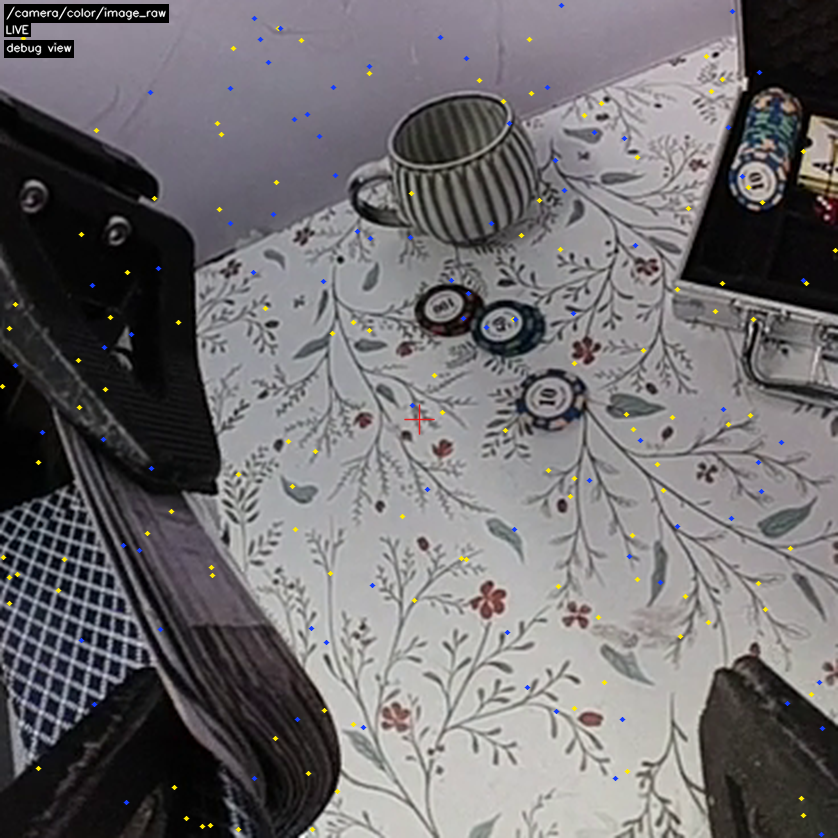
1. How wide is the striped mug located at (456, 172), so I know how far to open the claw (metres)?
That'd be about 0.124 metres.
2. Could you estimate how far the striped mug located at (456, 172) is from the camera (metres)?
It's about 0.488 metres away.
